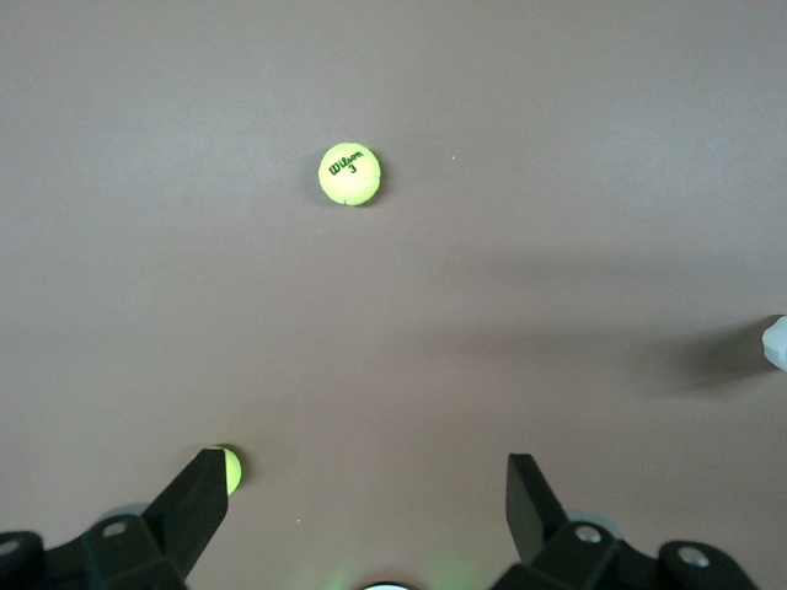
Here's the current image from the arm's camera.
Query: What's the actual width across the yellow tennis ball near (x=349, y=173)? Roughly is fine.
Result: 7 centimetres
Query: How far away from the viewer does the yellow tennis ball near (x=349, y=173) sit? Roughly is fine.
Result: 51 centimetres
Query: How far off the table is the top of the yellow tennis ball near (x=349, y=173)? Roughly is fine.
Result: 6 centimetres
